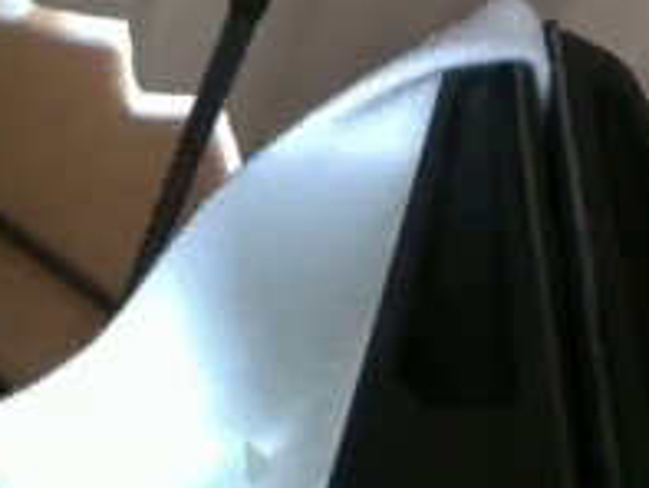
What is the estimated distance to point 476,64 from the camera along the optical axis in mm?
110

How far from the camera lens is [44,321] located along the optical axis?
140.4cm

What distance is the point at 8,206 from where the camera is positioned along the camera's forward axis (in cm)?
145.6

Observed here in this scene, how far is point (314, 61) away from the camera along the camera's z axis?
1327 mm

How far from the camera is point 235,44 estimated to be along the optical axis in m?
0.767

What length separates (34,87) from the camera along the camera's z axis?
5.075 feet

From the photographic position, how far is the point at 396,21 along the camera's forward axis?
1.260 m
